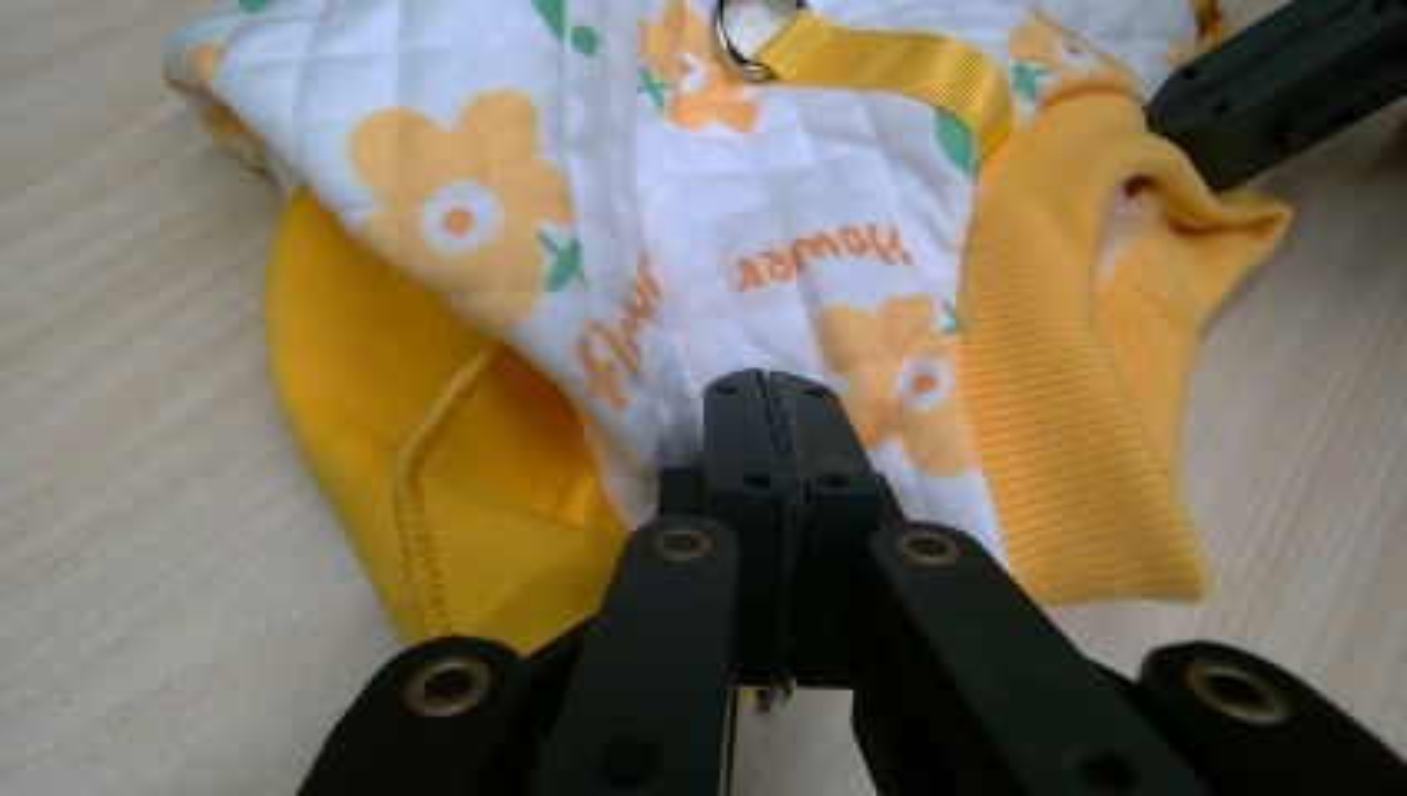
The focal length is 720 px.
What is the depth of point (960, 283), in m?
0.10
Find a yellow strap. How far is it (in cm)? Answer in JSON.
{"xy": [930, 67], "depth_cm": 12.1}
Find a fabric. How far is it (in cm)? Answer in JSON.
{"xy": [598, 223], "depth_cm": 8.9}
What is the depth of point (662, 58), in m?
0.12
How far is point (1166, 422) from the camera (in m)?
0.11
